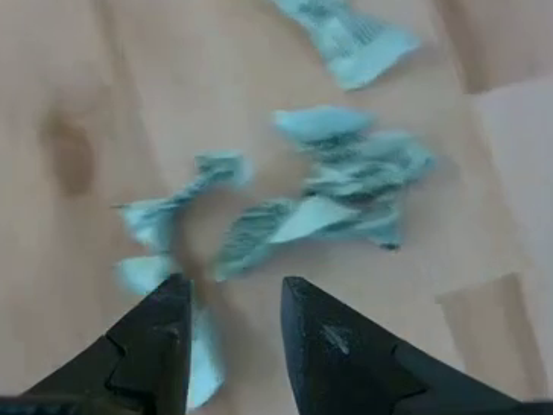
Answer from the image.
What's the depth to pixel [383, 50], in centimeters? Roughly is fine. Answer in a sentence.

Relative to the camera, pixel [383, 50] sits at a depth of 20 cm.

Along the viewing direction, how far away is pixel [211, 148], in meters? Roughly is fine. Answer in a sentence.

The z-distance from the camera to pixel [211, 148] is 0.19 m.

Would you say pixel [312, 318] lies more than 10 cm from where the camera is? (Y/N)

N

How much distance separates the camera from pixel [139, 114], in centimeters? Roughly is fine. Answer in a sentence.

Pixel [139, 114] appears at a camera distance of 19 cm.

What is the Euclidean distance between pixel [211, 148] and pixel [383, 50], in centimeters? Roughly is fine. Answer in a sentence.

The straight-line distance between pixel [211, 148] and pixel [383, 50] is 8 cm.

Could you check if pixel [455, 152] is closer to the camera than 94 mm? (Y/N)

N

